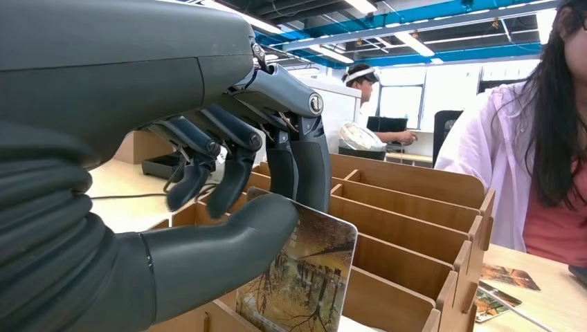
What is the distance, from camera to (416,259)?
0.505 feet

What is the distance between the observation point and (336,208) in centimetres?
21.0

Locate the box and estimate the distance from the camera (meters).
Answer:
(415, 228), 0.178 meters

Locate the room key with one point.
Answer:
(304, 277)

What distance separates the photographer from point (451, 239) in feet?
0.548

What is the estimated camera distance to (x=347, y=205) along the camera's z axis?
205 mm

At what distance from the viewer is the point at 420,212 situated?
198 millimetres

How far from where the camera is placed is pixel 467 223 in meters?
0.182

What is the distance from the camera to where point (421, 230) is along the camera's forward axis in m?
0.176

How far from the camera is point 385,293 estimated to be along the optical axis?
0.459 feet
